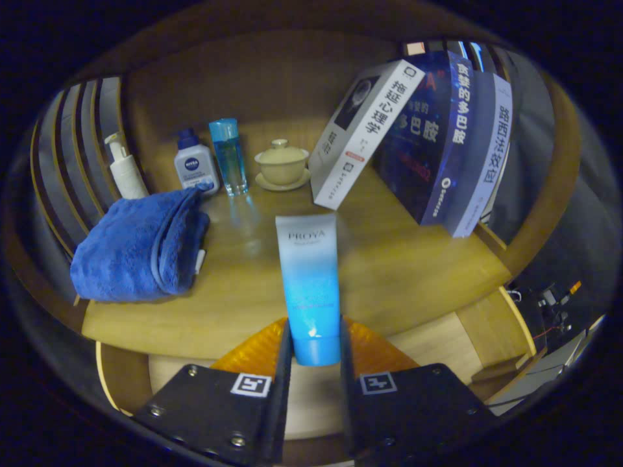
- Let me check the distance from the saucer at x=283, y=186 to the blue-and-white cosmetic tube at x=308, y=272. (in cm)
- 21.7 cm
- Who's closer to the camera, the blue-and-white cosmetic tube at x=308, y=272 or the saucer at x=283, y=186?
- the blue-and-white cosmetic tube
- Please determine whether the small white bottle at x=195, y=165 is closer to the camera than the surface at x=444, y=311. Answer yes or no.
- no
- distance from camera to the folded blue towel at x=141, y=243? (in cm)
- 15.2 cm
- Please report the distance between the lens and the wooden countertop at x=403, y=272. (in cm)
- 19.3 cm
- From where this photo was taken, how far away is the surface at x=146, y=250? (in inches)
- 5.9 in
